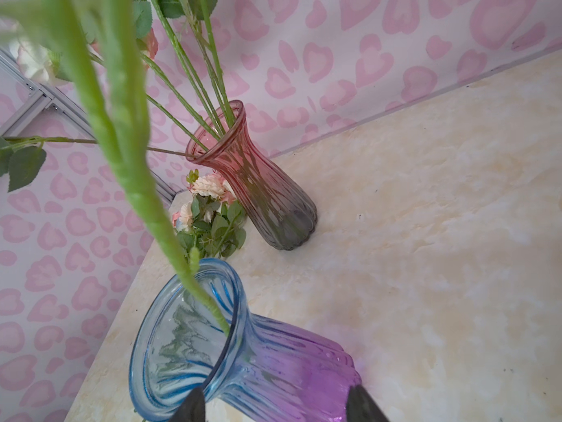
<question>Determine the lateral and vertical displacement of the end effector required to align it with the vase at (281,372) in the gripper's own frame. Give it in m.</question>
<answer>0.007 metres right, 0.089 metres down.</answer>
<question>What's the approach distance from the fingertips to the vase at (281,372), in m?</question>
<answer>About 0.085 metres.</answer>
